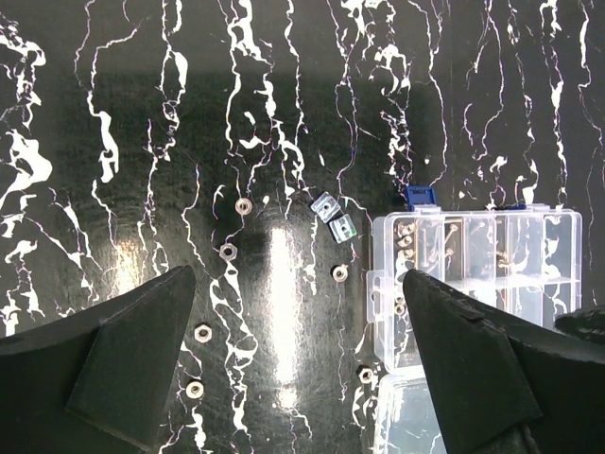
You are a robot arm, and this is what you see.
Is the blue latch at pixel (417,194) within 30 centimetres of the gripper's fingertips by straight-line distance? Write 1 for yes and 0 for no.
1
In image coordinates, must the small round nut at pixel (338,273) move up or down to reach the blue latch?
up
Without moving the gripper, would the small round nut need to be moved left to get in line with it? Write 1 for yes and 0 for no.
1
